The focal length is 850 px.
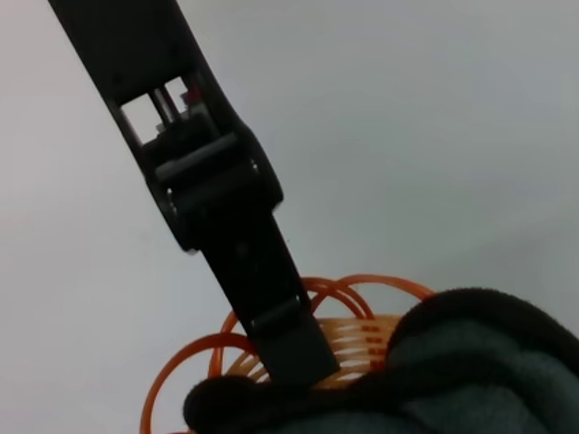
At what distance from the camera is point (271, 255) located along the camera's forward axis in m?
0.176

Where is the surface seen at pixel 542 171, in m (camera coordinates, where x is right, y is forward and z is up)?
(0.107, 0.362, 0.019)

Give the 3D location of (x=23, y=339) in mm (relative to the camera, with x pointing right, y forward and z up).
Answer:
(-115, 364, -53)

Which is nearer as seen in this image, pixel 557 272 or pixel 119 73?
pixel 119 73

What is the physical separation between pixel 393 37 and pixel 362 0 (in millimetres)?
27

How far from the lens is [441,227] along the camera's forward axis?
36.0cm

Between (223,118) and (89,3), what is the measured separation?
0.110 ft

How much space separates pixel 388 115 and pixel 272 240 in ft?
0.725

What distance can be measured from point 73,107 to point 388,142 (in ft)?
0.487

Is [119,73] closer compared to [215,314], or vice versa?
[119,73]

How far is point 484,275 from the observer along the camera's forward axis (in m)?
0.349

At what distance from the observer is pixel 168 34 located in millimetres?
168

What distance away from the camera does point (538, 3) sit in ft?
1.295

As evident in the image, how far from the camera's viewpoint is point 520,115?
0.374 m

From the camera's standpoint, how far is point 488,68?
386 millimetres

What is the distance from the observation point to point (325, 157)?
38.0 centimetres

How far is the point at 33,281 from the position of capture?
37.3 centimetres

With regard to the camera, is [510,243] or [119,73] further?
[510,243]

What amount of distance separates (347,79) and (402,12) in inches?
1.70

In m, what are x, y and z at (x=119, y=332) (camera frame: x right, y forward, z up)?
(-0.072, 0.359, -0.049)

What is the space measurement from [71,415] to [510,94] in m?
0.234
